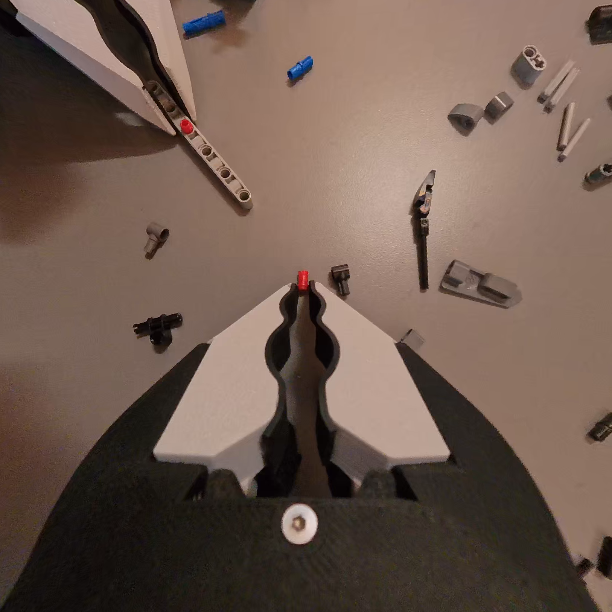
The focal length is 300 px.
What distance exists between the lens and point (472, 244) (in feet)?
0.512

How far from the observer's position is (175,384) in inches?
3.10

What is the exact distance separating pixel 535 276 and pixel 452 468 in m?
0.134

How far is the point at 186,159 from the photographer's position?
169mm

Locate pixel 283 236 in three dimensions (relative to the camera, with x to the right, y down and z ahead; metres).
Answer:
(-0.012, -0.037, 0.161)

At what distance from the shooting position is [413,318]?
0.152m

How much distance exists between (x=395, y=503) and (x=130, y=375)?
5.79 inches

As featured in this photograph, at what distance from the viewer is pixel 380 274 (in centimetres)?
15.6

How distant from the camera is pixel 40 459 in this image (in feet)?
0.491

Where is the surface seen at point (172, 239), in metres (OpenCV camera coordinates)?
(-0.072, -0.036, 0.163)

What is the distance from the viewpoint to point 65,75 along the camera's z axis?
0.583 ft

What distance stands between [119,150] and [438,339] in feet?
0.654

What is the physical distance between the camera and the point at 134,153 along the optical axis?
170mm

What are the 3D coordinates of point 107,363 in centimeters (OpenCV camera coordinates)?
(-10.3, 3.0, 15.5)

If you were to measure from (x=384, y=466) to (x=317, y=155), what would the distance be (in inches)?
6.09

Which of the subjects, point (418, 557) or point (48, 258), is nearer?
point (418, 557)

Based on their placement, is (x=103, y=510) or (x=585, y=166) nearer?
(x=103, y=510)

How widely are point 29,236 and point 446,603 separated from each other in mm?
225

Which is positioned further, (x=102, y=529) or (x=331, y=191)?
(x=331, y=191)

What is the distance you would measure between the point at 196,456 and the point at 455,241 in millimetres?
152

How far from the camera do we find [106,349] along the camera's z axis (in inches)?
6.15
